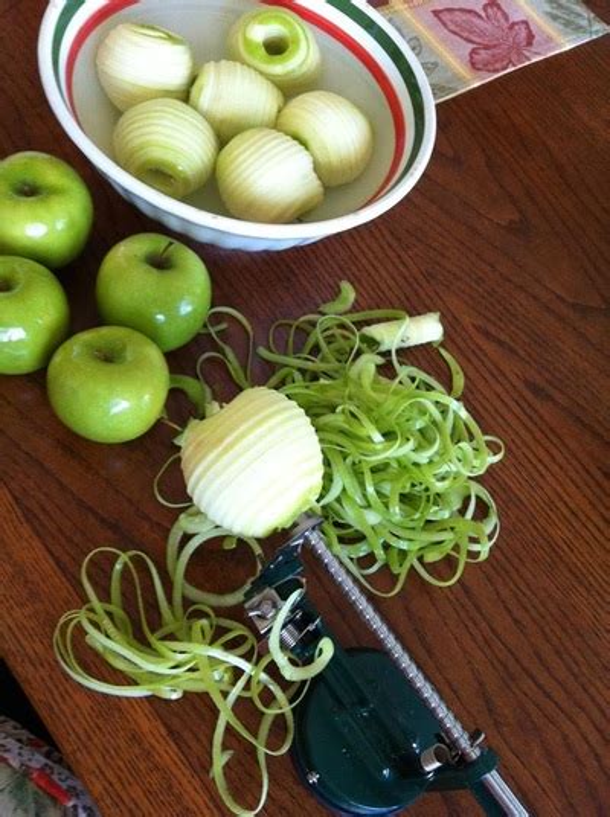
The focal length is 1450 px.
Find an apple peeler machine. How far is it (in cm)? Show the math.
Pixel: (368, 704)
Edges: (267, 564), (490, 814)
Span in the image = √((490 − 267)² + (814 − 564)²) = 335 px
True span ≈ 18.5 cm
Depth = focal length × true span ÷ span in the image = 1450 × 18.5 ÷ 335 = 80.1 cm
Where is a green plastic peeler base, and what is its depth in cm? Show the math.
Pixel: (363, 736)
Edges: (356, 650), (368, 814)
Span in the image = √((368 − 356)² + (814 − 650)²) = 164 px
True span ≈ 9.1 cm
Depth = focal length × true span ÷ span in the image = 1450 × 9.1 ÷ 164 = 80.5 cm
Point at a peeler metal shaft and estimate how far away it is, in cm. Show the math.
Pixel: (412, 674)
Edges: (305, 531), (519, 814)
Span in the image = √((519 − 305)² + (814 − 531)²) = 355 px
True span ≈ 19.0 cm
Depth = focal length × true span ÷ span in the image = 1450 × 19.0 ÷ 355 = 77.6 cm
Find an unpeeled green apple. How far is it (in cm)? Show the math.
Pixel: (109, 383)
Edges: (48, 380), (168, 387)
Span in the image = √((168 − 48)² + (387 − 380)²) = 120 px
True span ≈ 6.9 cm
Depth = focal length × true span ÷ span in the image = 1450 × 6.9 ÷ 120 = 83.4 cm
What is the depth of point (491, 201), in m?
1.030
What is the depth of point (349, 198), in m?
0.949
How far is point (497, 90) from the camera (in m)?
1.094
